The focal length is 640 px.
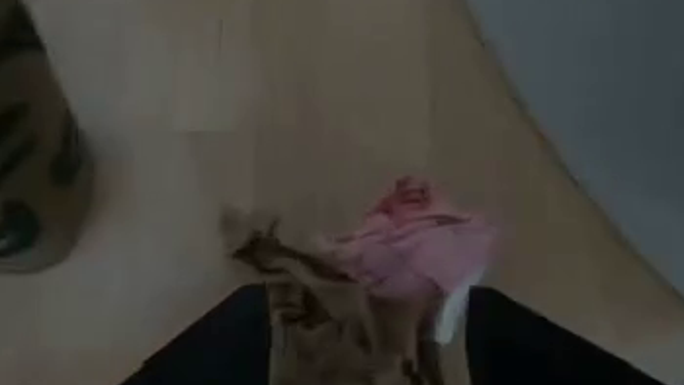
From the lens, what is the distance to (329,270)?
134 millimetres

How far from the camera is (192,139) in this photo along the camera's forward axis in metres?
0.14

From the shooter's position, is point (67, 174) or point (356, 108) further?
point (356, 108)

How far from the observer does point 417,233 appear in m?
0.13

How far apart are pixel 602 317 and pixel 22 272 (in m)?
0.13

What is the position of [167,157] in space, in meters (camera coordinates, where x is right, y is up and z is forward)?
(-0.039, 0.008, 0.141)

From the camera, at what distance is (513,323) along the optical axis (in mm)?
88

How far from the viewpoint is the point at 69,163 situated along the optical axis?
0.388 ft

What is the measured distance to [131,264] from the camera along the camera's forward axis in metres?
0.14

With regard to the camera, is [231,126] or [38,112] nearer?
[38,112]

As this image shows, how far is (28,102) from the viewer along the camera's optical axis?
9.8 cm

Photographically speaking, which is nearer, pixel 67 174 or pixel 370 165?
pixel 67 174

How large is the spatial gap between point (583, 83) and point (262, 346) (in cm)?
10.0

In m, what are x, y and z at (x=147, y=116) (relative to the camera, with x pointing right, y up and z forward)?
(-0.044, 0.017, 0.142)

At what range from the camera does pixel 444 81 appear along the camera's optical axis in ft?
0.52

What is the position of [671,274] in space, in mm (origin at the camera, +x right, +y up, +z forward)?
(78, -20, 156)

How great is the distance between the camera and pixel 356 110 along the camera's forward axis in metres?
0.15

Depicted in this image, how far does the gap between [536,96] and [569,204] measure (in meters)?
0.03

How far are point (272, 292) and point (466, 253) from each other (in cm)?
4.1

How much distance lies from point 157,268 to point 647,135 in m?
0.11

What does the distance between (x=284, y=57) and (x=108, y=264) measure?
62mm
